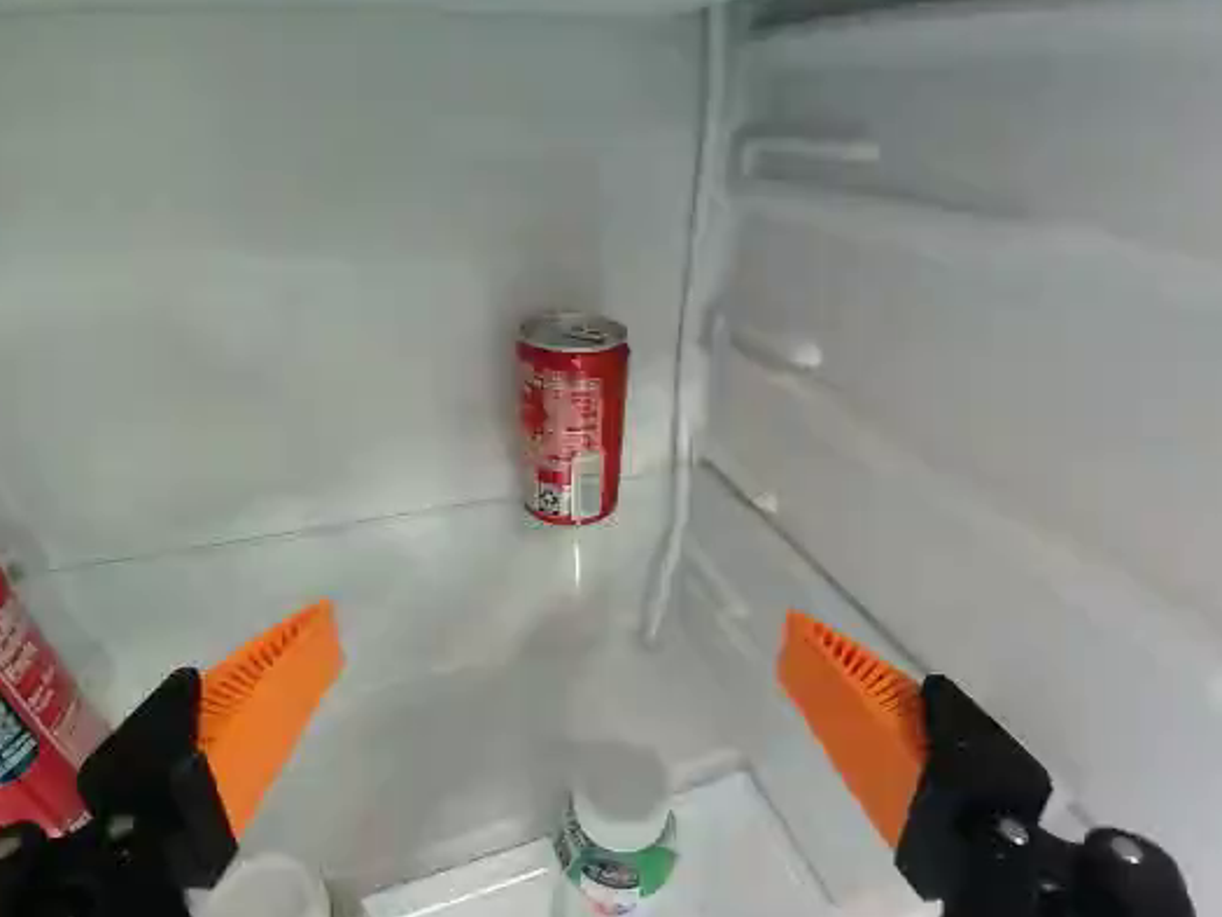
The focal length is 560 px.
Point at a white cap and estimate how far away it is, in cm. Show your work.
Pixel: (619, 789)
Opposite edges: (572, 798), (668, 798)
Apparent span = 668 − 572 = 96 px
Real span ≈ 3.8 cm
Distance = focal length × real span ÷ apparent span = 560 × 3.8 ÷ 96 = 22.2 cm
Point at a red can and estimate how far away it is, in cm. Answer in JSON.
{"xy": [572, 355], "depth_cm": 25.9}
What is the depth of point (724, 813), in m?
0.351
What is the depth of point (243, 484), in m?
0.301
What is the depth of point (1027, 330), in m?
0.175
